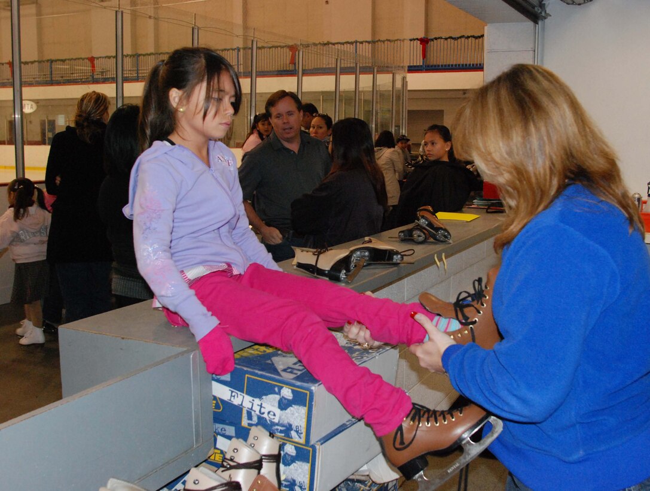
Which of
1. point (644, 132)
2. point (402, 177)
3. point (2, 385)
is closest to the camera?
point (2, 385)

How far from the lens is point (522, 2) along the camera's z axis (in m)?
5.42

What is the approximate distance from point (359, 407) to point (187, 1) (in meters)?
18.6

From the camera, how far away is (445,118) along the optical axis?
22.2 meters

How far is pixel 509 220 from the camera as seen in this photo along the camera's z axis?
4.37 feet

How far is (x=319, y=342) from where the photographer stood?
1604 millimetres

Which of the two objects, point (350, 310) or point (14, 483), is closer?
point (14, 483)

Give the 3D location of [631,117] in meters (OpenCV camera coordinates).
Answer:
(2.92, -1.22, 6.00)

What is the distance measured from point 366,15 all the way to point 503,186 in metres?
19.9

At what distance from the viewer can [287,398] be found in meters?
1.63

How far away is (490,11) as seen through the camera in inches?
237

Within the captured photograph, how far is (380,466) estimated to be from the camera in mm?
2025

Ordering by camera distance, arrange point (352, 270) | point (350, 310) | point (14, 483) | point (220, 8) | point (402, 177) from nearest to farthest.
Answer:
point (14, 483), point (350, 310), point (352, 270), point (402, 177), point (220, 8)

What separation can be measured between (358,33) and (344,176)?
17.4m

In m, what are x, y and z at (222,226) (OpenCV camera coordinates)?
(-0.32, -0.06, 1.95)

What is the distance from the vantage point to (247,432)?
5.62ft

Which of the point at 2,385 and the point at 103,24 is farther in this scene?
the point at 103,24

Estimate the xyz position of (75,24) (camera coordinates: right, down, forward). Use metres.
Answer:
(-2.81, -2.49, 7.10)

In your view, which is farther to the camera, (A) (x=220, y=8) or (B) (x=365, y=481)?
(A) (x=220, y=8)

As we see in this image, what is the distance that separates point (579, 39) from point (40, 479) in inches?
247

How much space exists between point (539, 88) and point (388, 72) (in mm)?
14060

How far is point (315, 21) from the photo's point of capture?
19.9 metres

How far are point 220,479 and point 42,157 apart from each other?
610 cm
